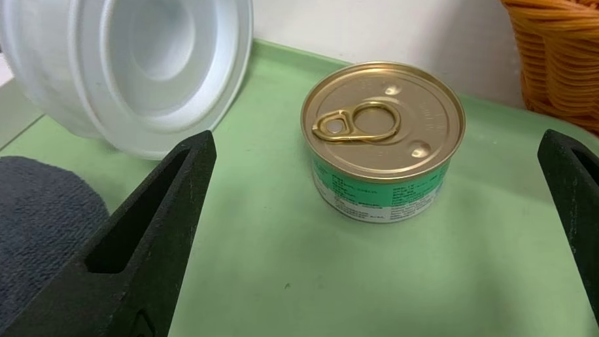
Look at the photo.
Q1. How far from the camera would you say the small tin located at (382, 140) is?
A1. 16.5 centimetres

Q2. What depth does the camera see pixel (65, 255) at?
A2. 14.9 centimetres

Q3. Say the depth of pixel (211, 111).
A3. 22.3 centimetres

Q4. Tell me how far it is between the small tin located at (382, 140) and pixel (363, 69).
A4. 3.9 centimetres

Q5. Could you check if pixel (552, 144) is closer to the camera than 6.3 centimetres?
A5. nope

